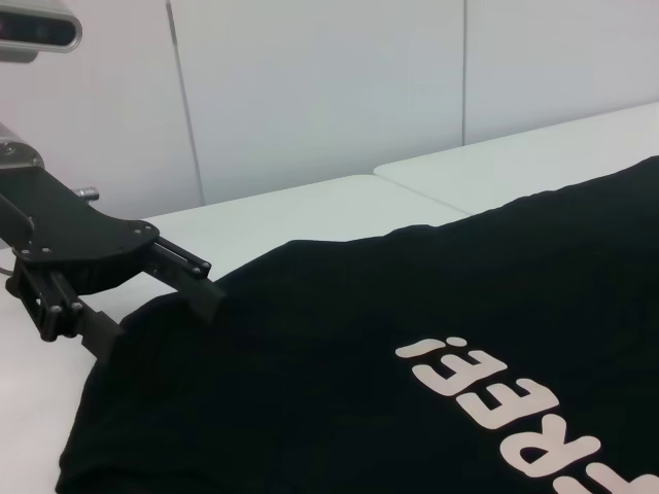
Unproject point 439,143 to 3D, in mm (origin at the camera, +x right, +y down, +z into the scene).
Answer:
(153, -154, 923)

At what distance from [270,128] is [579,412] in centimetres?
57.8

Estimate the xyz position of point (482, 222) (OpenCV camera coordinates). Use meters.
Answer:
(0.144, -0.025, 0.613)

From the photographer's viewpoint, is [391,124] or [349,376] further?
[391,124]

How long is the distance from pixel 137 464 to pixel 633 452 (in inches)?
9.92

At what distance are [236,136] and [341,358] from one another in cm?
47.0

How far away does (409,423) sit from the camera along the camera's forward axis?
0.344 metres

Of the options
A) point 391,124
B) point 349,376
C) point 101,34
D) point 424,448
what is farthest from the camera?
point 391,124

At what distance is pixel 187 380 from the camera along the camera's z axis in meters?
0.395

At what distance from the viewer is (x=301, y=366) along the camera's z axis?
1.317ft

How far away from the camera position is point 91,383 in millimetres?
403

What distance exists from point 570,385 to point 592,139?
0.609 m

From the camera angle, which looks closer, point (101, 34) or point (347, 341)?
point (347, 341)

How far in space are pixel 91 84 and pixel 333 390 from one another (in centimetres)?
52.0

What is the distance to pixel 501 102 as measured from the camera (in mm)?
940

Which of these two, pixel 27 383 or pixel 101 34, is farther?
pixel 101 34

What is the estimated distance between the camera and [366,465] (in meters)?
0.317

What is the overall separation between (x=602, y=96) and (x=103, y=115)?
0.755m

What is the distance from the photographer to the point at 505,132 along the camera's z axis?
3.152ft

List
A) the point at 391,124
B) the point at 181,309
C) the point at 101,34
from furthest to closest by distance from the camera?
the point at 391,124
the point at 101,34
the point at 181,309

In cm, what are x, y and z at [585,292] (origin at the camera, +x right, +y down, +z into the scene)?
(18.6, 3.4, 47.0)

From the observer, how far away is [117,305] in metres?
0.521

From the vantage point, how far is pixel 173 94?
758mm
